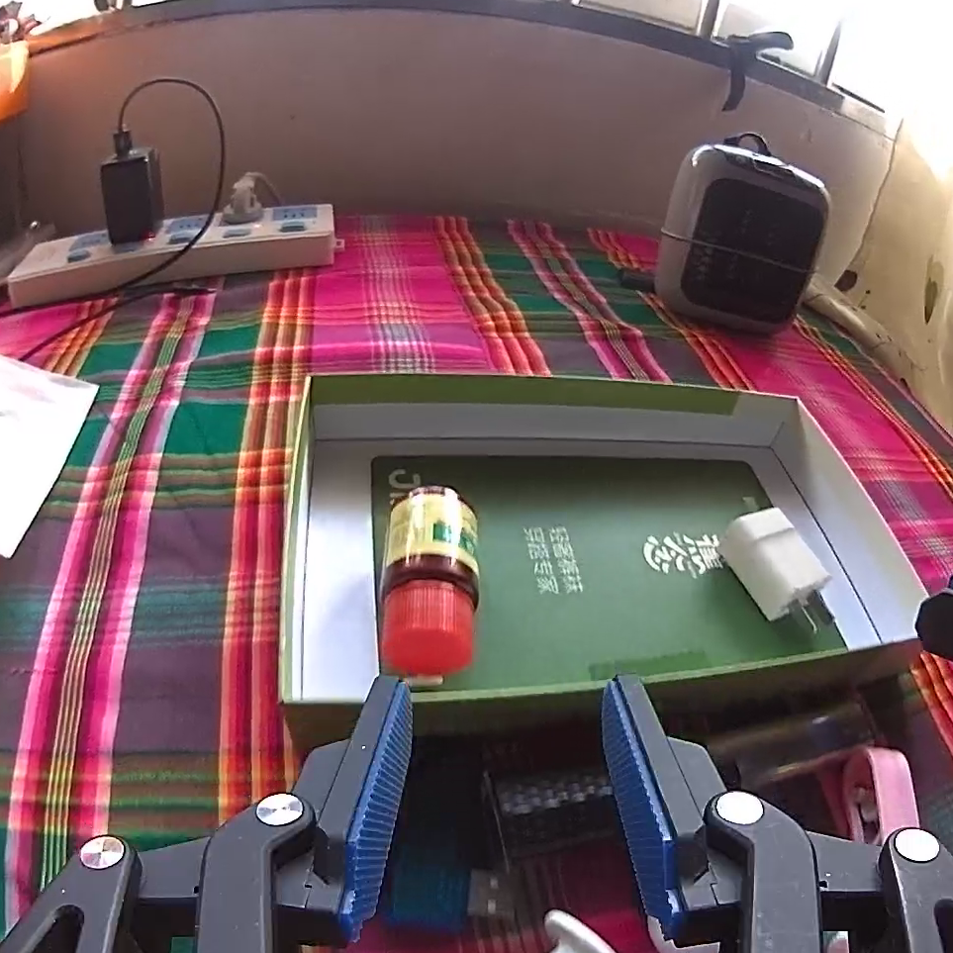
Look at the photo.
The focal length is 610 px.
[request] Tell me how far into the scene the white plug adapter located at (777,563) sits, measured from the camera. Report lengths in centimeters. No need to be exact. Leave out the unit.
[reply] 22
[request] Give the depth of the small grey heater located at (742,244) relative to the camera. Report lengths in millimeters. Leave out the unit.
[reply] 366
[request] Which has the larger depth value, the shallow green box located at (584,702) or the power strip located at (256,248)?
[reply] power strip
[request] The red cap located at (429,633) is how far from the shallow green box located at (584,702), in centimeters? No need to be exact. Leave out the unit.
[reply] 5
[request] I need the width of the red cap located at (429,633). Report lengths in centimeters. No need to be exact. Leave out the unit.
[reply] 3
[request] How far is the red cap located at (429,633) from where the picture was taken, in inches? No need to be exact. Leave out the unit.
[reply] 7
